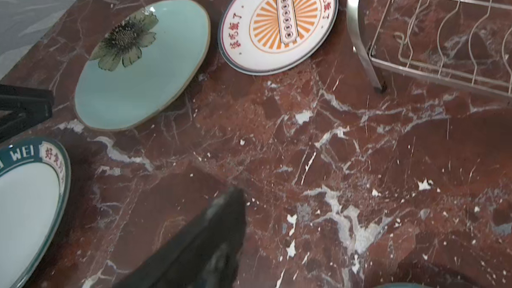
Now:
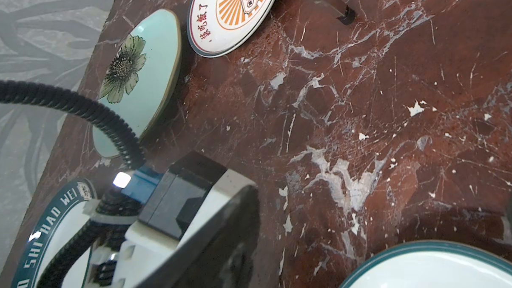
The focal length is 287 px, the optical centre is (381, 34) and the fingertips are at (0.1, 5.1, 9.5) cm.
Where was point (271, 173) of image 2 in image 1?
[282, 198]
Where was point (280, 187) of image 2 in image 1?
[289, 214]
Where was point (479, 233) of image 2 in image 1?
out of view
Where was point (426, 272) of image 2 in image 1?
out of view
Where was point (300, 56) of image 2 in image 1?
[329, 103]
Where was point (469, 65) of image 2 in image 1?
[470, 165]
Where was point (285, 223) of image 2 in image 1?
[289, 247]
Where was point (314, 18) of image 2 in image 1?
[348, 75]
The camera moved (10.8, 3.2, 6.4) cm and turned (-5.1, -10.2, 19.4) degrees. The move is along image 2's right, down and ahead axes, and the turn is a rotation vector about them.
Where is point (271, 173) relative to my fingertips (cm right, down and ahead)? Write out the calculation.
Same point in image 1: (282, 198)
Lens distortion: small
With the camera's turn undone = (282, 198) rotated by (5.1, 10.2, -19.4) degrees = (389, 176)
Parallax in x = 389 − 271 = 118 px
Pixels from centre = 389 − 381 = 8 px
Depth = (focal length × move right − pixels from centre × move ahead) ÷ parallax = (287 × 10.8 − 8 × 6.4) ÷ 118 = (3099.6 − 51.2) ÷ 118 = 3048.4 ÷ 118 = 25.8 cm
Right of the camera ≈ -9.9 cm
Down from the camera ≈ 11.6 cm
From the fingertips = (right, down, depth) − fingertips = (-9.9, 11.6, 25.8) − (0.1, 5.1, 9.5) = (-10.0, 6.5, 16.3) cm
Between the fingers? no
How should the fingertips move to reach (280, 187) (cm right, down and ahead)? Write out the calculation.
Same point in image 1: (289, 214)
Lens distortion: small
With the camera's turn undone = (289, 214) rotated by (5.1, 10.2, -19.4) degrees = (400, 188)
Parallax in x = 400 − 280 = 120 px
Pixels from centre = 400 − 381 = 19 px
Depth = (focal length × move right − pixels from centre × move ahead) ÷ parallax = (287 × 10.8 − 19 × 6.4) ÷ 120 = (3099.6 − 121.6) ÷ 120 = 2978 ÷ 120 = 24.8 cm
Right of the camera ≈ -8.7 cm
Down from the camera ≈ 12.3 cm
From the fingertips = (right, down, depth) − fingertips = (-8.7, 12.3, 24.8) − (0.1, 5.1, 9.5) = (-8.8, 7.2, 15.3) cm
Between the fingers? no
